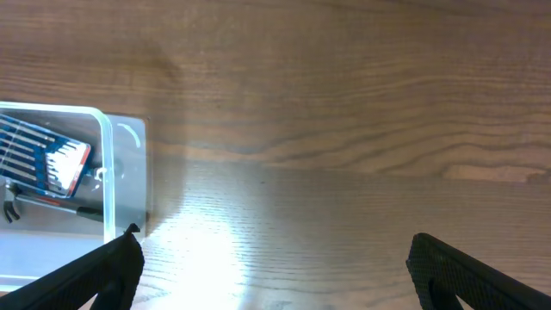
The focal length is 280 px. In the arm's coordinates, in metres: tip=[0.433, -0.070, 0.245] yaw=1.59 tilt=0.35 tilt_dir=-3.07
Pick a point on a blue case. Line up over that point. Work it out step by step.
Blue case: at (43, 159)
Going straight down, the gripper lands at: (278, 165)
Error right in the picture ≈ -0.292 m
Error up in the picture ≈ 0.006 m
Picture right, in the arm's axes = (cos(yaw), sin(yaw)) = (cos(1.59), sin(1.59)) = (-0.019, 1.000)
Picture up, in the arm's axes = (-sin(yaw), cos(yaw)) = (-1.000, -0.019)
Move = error right × picture right + error up × picture up = -0.292 × (-0.019, 1.000) + 0.006 × (-1.000, -0.019) = (0.000, -0.292) m
Target = tip + move = (0.433, -0.070) + (0.000, -0.292) = (0.433, -0.362) m
Distance to move = √(0.000² + (-0.292)²) = 0.292 m
Already lined up (within 0.02 m)? 0.292 ≥ 0.02, so no
